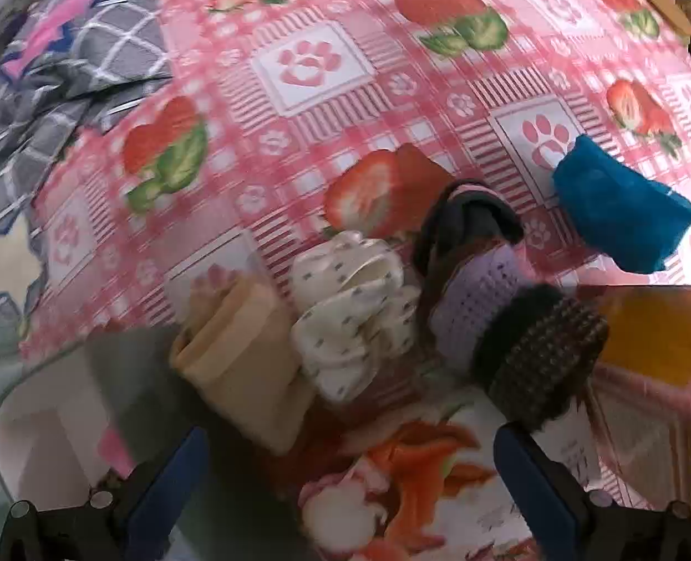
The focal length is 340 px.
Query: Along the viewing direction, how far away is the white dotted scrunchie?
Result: The depth is 129 mm.
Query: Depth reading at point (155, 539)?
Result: Somewhere near 58 mm.
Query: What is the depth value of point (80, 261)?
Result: 219 mm or so.
